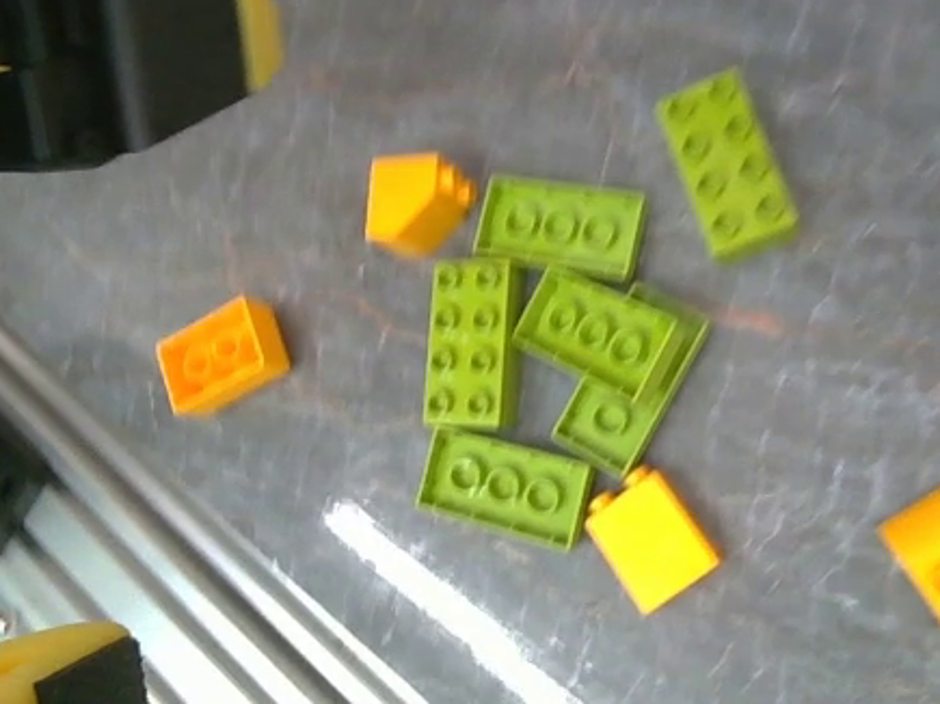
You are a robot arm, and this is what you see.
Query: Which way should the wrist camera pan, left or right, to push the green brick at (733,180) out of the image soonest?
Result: Left.
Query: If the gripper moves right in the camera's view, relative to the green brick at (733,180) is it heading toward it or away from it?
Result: Toward it.
